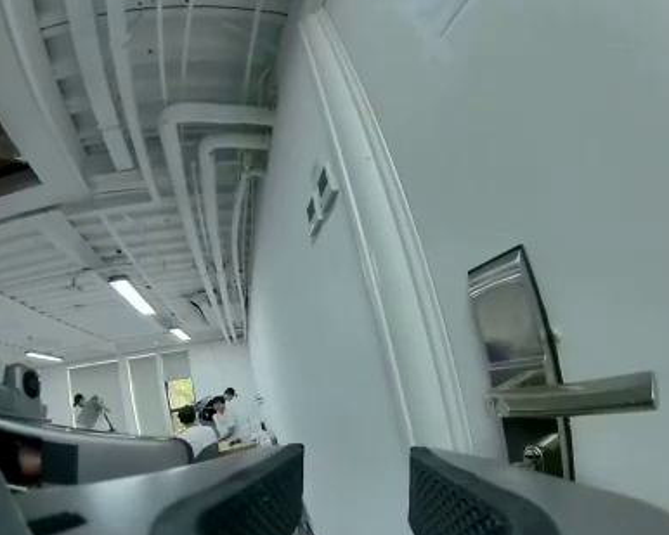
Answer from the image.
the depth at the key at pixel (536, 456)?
0.155 meters

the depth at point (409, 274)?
0.351 meters

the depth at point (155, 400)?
4.377 meters

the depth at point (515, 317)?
0.200 meters

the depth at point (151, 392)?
4.456 meters

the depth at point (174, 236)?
2.294 meters

